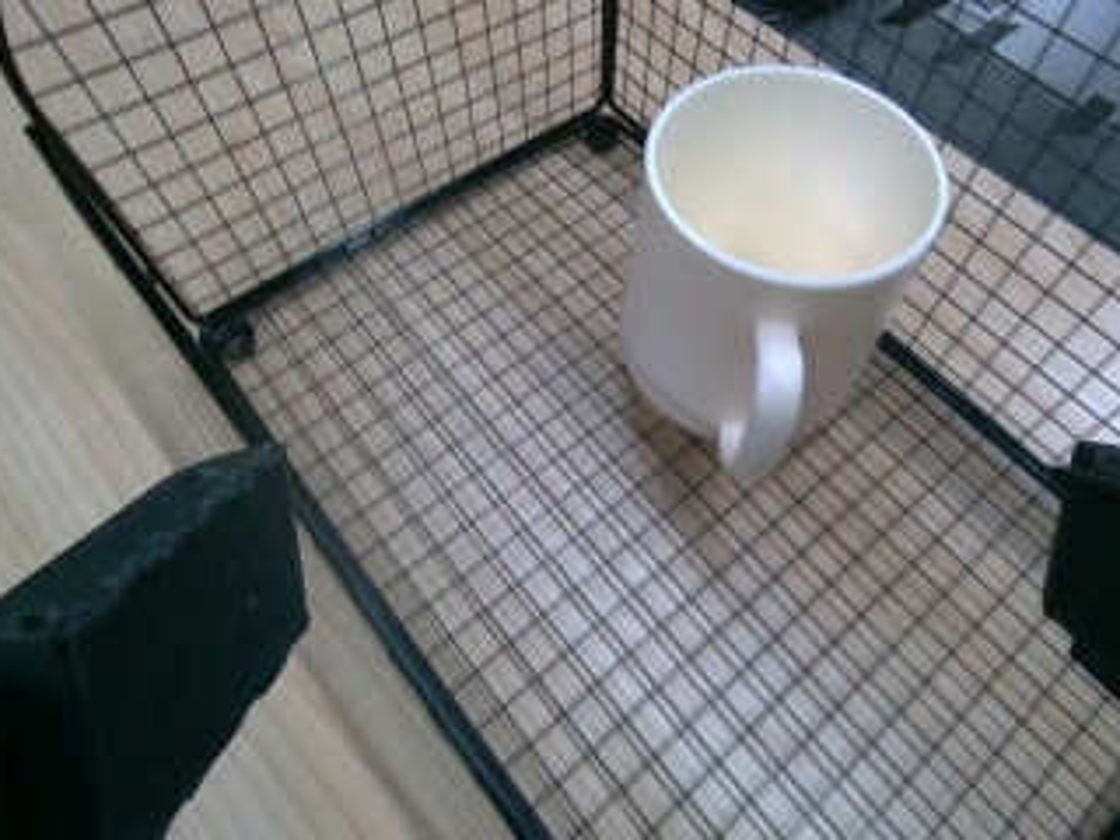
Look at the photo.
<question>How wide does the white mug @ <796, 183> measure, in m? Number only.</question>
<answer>0.074</answer>
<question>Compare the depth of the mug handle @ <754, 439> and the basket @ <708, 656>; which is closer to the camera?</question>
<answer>mug handle</answer>
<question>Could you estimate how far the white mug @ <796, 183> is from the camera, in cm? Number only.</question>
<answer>25.0</answer>
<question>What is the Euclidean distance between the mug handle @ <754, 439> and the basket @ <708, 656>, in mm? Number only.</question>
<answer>77</answer>
